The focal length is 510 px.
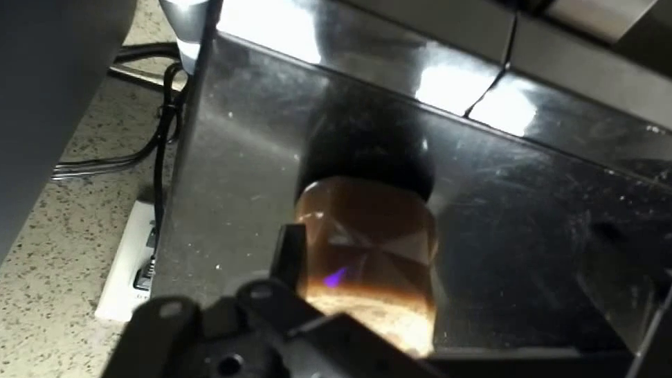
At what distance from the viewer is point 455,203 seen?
21.8 centimetres

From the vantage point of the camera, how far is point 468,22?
15.6 cm

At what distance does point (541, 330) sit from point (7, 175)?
1.134ft

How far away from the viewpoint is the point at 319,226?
0.182m

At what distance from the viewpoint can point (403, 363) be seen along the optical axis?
8.5 centimetres

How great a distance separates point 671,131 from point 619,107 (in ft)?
0.079

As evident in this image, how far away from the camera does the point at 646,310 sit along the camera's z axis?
0.408 ft

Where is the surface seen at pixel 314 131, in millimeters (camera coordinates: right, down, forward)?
(-8, -21, 187)

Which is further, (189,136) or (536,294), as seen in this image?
(536,294)

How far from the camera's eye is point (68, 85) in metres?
0.364

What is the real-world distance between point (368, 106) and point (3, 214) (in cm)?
25.2

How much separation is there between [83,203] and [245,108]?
361 mm

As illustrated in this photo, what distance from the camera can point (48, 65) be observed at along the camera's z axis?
0.319 m

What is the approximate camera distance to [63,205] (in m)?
0.469

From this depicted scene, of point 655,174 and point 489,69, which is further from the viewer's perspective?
point 655,174

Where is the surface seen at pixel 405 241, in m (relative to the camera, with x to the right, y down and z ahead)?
(0.025, 0.019, 0.183)

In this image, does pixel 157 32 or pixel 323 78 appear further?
pixel 157 32
